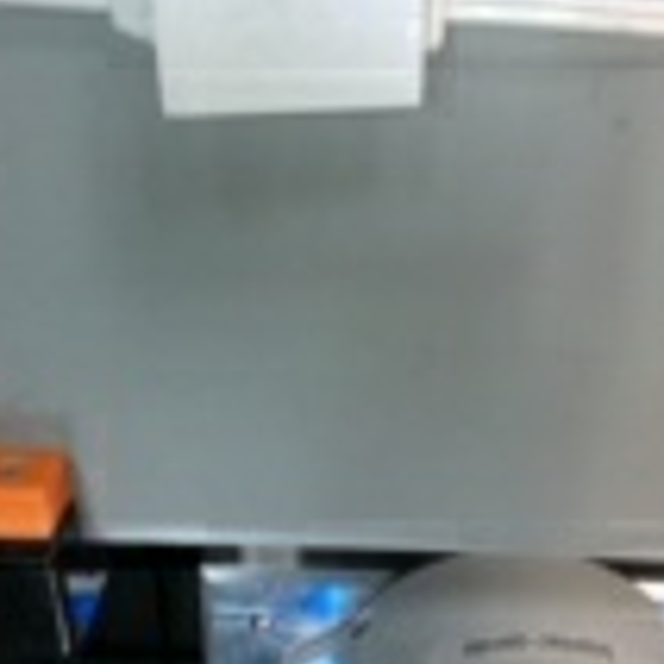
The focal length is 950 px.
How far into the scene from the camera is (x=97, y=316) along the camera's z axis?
211mm

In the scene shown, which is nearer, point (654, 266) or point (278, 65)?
point (278, 65)

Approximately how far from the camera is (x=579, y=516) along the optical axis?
0.751ft

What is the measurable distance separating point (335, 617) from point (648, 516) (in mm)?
189

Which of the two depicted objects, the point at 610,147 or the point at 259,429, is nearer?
the point at 610,147

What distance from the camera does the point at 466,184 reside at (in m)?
0.193

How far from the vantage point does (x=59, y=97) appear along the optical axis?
0.191m

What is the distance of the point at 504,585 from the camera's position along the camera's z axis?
1.154ft

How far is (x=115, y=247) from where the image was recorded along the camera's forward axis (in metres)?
0.204

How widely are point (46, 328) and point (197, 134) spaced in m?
0.057

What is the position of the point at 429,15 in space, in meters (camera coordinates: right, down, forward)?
(0.017, -0.054, 0.165)

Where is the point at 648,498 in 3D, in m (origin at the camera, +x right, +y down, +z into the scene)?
(0.076, 0.040, 0.225)

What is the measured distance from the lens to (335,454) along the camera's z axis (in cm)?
22.4

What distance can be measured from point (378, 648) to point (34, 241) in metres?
0.220

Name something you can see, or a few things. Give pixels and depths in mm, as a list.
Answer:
- orange block (9, 491): 218 mm

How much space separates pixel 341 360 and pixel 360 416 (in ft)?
0.051

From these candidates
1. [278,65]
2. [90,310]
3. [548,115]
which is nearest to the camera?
[278,65]

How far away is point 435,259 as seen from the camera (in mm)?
201
